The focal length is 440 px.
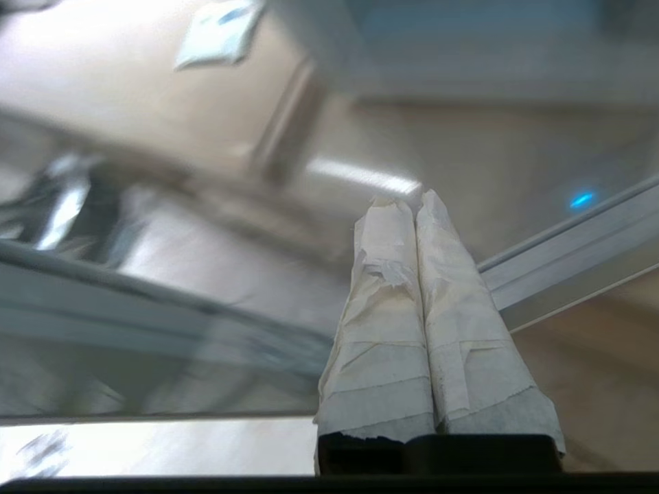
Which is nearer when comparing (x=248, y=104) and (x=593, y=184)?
(x=593, y=184)

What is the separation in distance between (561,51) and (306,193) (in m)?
0.255

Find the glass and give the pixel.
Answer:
(412, 197)

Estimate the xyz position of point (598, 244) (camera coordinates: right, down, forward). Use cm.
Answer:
(18.6, -0.2, 29.1)

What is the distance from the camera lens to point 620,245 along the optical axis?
0.283m

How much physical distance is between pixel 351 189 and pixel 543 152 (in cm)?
17.2

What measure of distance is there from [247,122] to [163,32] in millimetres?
313

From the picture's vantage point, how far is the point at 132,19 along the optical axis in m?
0.793

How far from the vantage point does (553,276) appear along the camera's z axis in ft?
0.984

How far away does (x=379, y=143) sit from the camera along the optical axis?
419 millimetres

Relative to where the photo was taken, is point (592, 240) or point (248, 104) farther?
point (248, 104)

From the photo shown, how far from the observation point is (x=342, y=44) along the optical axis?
15.15 inches

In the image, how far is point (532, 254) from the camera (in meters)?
0.312

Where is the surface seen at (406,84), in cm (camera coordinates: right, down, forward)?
(6.8, -14.5, 39.5)

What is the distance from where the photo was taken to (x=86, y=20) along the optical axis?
2.955ft

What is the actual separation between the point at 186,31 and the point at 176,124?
17.4cm

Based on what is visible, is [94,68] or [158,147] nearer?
[158,147]

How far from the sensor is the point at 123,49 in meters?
0.770
